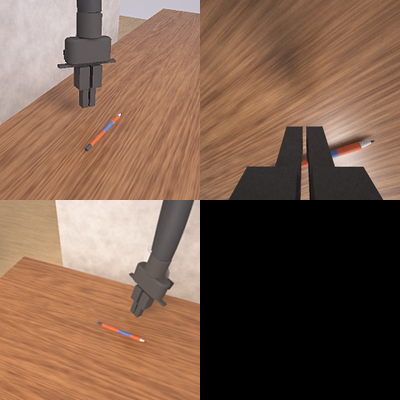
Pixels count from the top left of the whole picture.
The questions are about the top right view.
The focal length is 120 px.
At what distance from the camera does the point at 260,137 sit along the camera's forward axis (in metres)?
0.153

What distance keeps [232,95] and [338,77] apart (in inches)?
4.63

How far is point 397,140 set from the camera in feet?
0.432

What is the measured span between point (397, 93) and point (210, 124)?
221 mm

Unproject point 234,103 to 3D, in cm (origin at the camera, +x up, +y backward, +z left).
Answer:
(-0.4, -13.6, 7.7)

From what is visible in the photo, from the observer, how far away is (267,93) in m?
0.126

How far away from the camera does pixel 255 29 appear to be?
10.2 centimetres

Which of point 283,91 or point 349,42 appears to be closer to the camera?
point 349,42

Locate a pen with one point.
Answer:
(344, 150)

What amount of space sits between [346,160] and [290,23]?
0.563 ft

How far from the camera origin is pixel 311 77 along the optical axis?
11.4 centimetres

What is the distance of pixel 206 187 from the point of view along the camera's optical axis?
0.217 m

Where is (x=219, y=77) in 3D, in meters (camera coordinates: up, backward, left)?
(0.023, -0.125, 0.086)

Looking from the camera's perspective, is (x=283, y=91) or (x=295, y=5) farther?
(x=283, y=91)

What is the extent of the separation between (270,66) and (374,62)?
9.7 cm

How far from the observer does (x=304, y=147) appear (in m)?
0.151

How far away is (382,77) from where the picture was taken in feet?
0.349
